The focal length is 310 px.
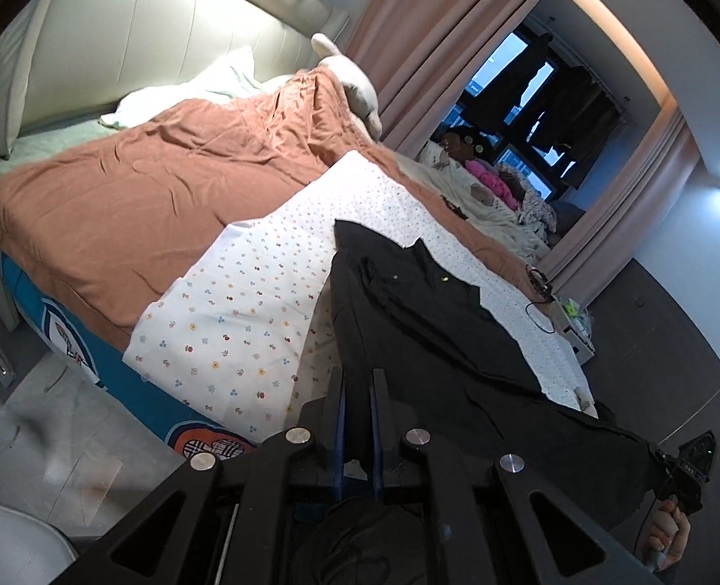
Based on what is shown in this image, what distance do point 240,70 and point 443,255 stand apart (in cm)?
89.2

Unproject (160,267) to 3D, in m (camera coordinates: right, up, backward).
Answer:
(-0.231, 0.030, -0.300)

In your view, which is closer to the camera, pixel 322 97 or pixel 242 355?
pixel 242 355

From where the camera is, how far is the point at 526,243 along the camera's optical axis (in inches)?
57.23

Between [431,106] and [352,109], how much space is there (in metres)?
0.653

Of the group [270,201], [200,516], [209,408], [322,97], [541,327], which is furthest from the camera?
[541,327]

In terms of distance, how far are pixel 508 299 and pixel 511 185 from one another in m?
1.215

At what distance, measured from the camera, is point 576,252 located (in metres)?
1.696

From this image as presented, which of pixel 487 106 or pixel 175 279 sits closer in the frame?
pixel 175 279

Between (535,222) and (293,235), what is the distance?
1.957 meters

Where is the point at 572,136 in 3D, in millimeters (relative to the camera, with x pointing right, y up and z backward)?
(1548, 1139, -1605)

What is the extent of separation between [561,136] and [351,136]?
1.734 m

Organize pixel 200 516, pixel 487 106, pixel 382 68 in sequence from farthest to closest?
pixel 487 106 → pixel 382 68 → pixel 200 516

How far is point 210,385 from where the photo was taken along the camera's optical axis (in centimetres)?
25.2

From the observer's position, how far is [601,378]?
4.998 ft

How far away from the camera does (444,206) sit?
1.086m

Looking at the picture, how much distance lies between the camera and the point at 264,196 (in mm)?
568

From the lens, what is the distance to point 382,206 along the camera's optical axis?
89.4 cm

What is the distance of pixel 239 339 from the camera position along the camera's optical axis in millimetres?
294

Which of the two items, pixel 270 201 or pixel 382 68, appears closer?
pixel 270 201

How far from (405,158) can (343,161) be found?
62.3 centimetres

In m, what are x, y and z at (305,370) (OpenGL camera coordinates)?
(-0.058, -0.085, -0.320)

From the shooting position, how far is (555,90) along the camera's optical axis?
1580mm
